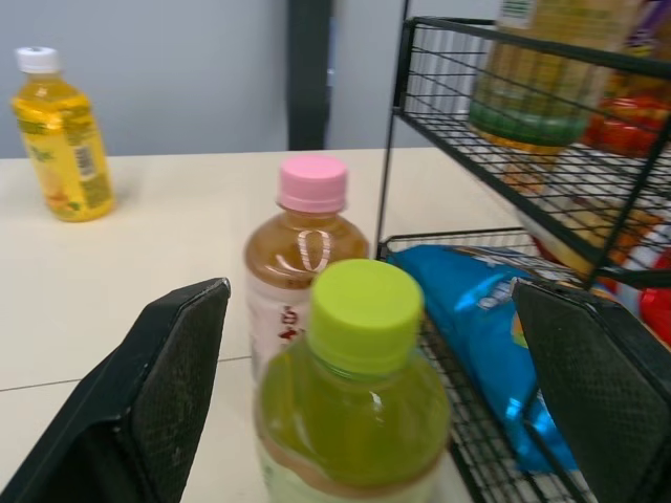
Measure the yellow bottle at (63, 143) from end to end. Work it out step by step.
True size ≈ 15.6 cm
Opposite edges: (33, 47), (88, 220)
Size in the image = √((88 - 33)² + (220 - 47)²) = 182 px
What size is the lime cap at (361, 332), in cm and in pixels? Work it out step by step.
True size ≈ 3.1 cm
Opposite edges: (356, 373), (372, 260)
Size in the image = √((372 - 356)² + (373 - 260)²) = 114 px
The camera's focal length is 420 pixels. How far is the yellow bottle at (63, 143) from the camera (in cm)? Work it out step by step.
Depth = focal length × true size / size in the image = 420 × 15.6 / 182 = 36.0 cm
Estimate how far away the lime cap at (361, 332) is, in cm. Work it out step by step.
Depth = focal length × true size / size in the image = 420 × 3.1 / 114 = 11.4 cm
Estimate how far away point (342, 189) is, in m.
0.176
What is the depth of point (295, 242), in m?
0.181
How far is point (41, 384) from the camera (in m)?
0.256
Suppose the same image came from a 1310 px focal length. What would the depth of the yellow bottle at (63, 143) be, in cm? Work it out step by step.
Depth = focal length × true size / size in the image = 1310 × 15.6 / 182 = 112.3 cm
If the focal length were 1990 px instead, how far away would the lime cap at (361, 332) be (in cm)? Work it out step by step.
Depth = focal length × true size / size in the image = 1990 × 3.1 / 114 = 54.1 cm
